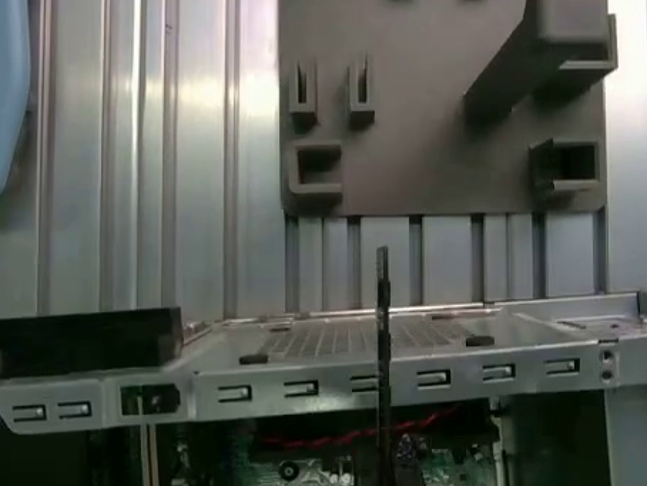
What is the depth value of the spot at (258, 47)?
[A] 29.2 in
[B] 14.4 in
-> B
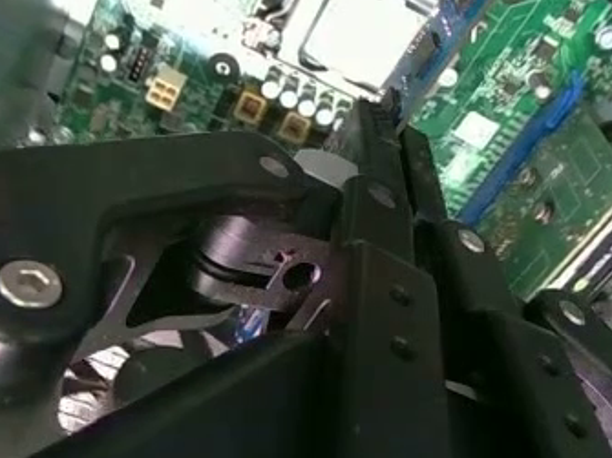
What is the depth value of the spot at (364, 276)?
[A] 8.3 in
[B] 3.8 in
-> B
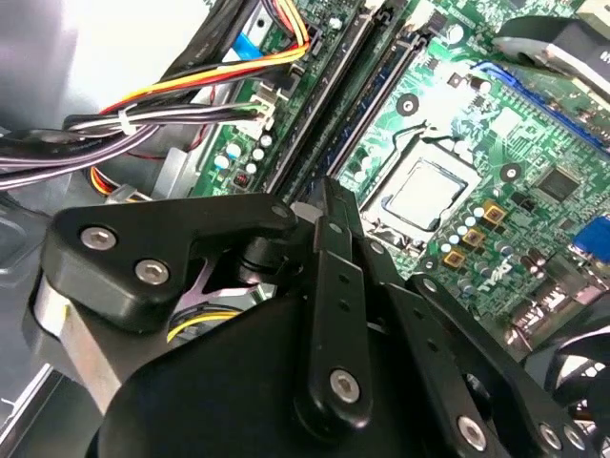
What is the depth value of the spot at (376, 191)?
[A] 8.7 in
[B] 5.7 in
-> A
